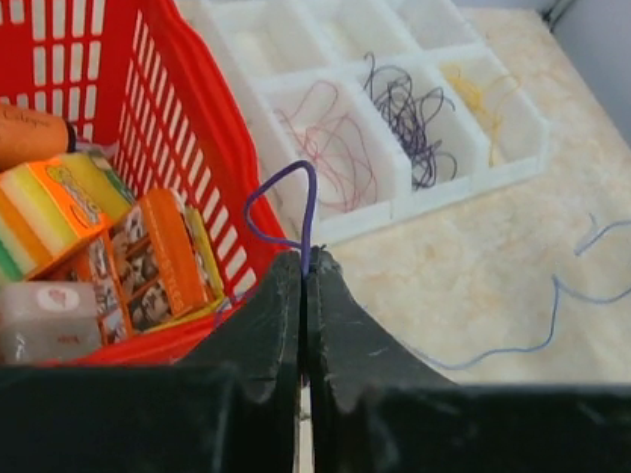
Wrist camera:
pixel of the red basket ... x=136, y=53
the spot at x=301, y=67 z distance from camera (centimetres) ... 72.2
